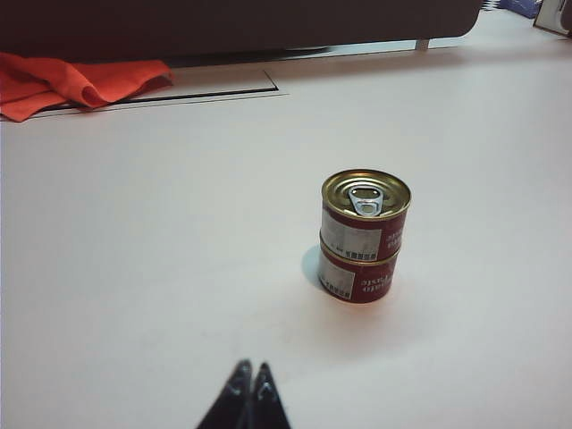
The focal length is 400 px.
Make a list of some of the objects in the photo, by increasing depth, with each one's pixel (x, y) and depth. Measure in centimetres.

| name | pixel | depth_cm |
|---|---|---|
| small red tin can | [365, 211] | 23.3 |
| small red tin can | [352, 281] | 26.4 |
| red cloth | [28, 86] | 56.7 |
| dark brown panel | [101, 29] | 61.1 |

